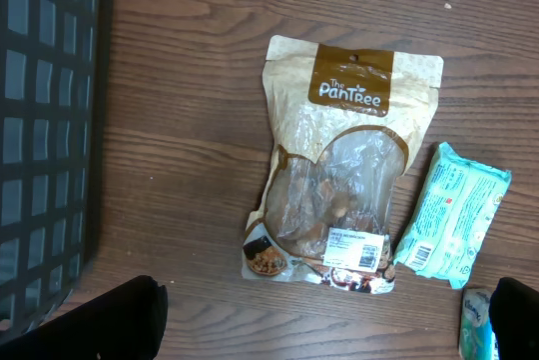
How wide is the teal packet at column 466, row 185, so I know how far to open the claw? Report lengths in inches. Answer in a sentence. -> Width-wise, the teal packet at column 466, row 185 comes in at 2.8 inches.
